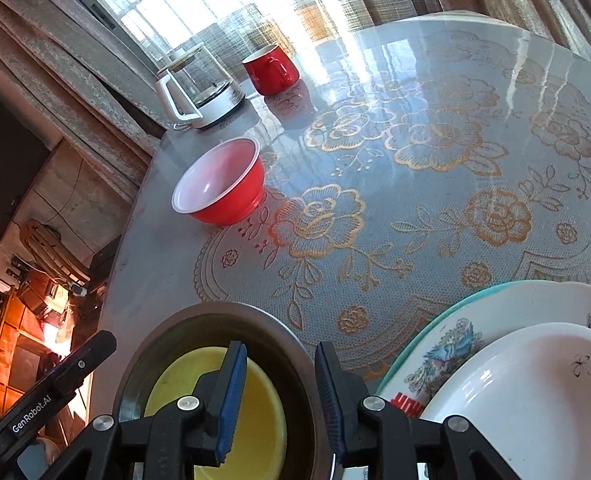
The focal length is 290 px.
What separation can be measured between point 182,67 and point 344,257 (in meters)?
0.49

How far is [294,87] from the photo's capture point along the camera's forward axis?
1.606 feet

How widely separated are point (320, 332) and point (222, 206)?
0.15 metres

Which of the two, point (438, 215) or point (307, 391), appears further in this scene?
point (438, 215)

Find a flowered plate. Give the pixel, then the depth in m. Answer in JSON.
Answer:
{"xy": [449, 348], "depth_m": 0.117}

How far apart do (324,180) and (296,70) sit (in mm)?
325

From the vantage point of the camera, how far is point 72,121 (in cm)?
77.4

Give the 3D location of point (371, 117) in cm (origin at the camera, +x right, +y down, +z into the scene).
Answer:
(9.5, -15.3, 32.3)

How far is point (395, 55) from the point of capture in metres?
0.42

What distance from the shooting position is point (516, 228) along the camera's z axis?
0.17 m

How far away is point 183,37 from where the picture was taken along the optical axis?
0.97 metres

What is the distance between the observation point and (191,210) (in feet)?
0.86

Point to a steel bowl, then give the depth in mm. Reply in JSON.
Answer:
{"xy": [283, 332], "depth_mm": 145}

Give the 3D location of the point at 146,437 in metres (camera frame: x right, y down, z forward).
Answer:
(-0.042, 0.055, 0.058)

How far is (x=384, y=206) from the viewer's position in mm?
235

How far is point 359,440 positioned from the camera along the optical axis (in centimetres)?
6.3

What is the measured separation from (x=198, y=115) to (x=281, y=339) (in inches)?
20.11

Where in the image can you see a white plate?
(533, 422)

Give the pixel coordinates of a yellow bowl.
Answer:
(240, 441)

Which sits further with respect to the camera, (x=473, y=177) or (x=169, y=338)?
(x=473, y=177)

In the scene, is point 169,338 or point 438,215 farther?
point 438,215
